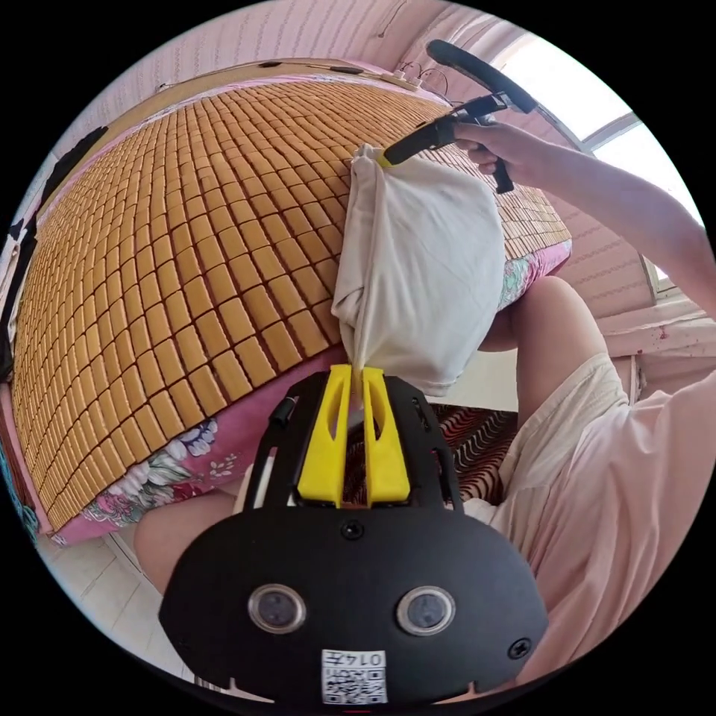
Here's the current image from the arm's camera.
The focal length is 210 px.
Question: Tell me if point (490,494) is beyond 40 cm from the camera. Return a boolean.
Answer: False

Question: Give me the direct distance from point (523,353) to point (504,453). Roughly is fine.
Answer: 17 cm

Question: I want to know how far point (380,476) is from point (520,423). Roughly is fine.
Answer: 32 cm

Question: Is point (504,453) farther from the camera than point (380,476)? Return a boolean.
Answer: True

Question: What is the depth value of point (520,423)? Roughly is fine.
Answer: 27 cm

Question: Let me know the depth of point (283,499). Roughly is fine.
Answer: 6 cm

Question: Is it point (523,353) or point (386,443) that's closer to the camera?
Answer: Point (386,443)

